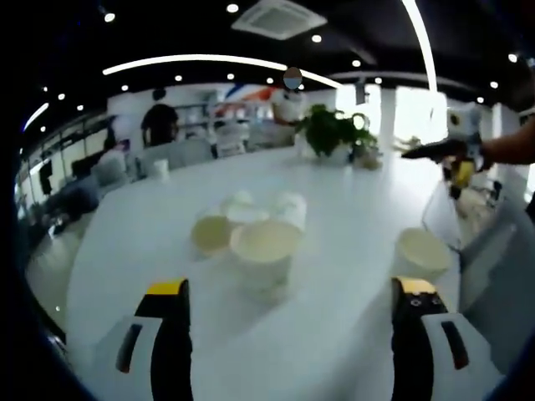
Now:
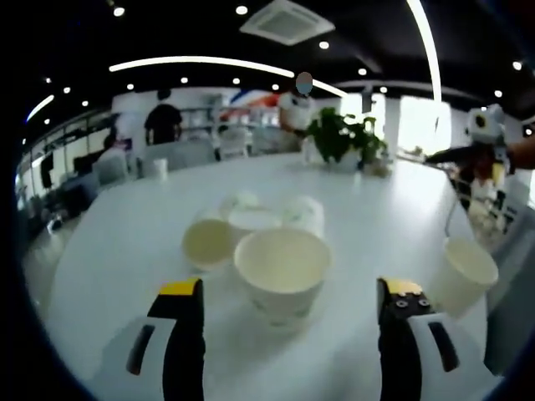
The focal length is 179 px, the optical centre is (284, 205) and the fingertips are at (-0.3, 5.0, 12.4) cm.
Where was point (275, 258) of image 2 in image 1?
[260, 244]
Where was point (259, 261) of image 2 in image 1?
[249, 248]
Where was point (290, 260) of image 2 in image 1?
[271, 245]
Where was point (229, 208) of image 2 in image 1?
[228, 205]
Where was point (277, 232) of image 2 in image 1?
[264, 224]
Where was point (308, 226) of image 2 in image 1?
[290, 219]
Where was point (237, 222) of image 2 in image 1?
[233, 217]
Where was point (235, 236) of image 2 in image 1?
[231, 229]
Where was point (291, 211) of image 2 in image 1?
[276, 207]
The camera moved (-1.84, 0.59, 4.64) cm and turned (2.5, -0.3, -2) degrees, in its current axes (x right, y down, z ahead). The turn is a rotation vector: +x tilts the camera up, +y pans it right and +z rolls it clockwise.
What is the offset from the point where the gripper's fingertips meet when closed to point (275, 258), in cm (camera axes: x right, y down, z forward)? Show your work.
Same point in image 1: (260, 244)
Lens distortion: small
With the camera's turn undone = (260, 244) rotated by (-2.5, 0.3, 2) degrees = (259, 251)
Disparity in x = 259 - 275 = -16 px
Pixels from centre = 259 - 284 = -25 px
Depth = (focal length · move right - pixels from centre · move ahead) / disparity = (179 · (-1.84) - (-25) · 4.64) / (-16) = (-329.36 - (-116)) / (-16) = -213.36 / (-16) = 13.3 cm
Right of the camera ≈ -0.7 cm
Down from the camera ≈ 4.1 cm
From the fingertips = (right, down, depth) - fingertips = (-0.7, 4.1, 13.3) - (-0.3, 5.0, 12.4) = (-0.4, -0.9, 0.9) cm
Would closing now pinch that exact spot? maybe
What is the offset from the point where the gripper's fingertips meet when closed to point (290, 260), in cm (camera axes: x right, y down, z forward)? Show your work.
Same point in image 1: (271, 245)
Lens distortion: small
With the camera's turn undone = (271, 245) rotated by (-2.5, 0.3, 2) degrees = (270, 253)
Disparity in x = 270 - 290 = -20 px
Pixels from centre = 270 - 284 = -14 px
Depth = (focal length · move right - pixels from centre · move ahead) / disparity = (179 · (-1.84) - (-14) · 4.64) / (-20) = (-329.36 - (-64.96)) / (-20) = -264.4 / (-20) = 13.2 cm
Right of the camera ≈ 0.5 cm
Down from the camera ≈ 4.2 cm
From the fingertips = (right, down, depth) - fingertips = (0.5, 4.2, 13.2) - (-0.3, 5.0, 12.4) = (0.8, -0.8, 0.8) cm
Would closing now pinch that exact spot? maybe
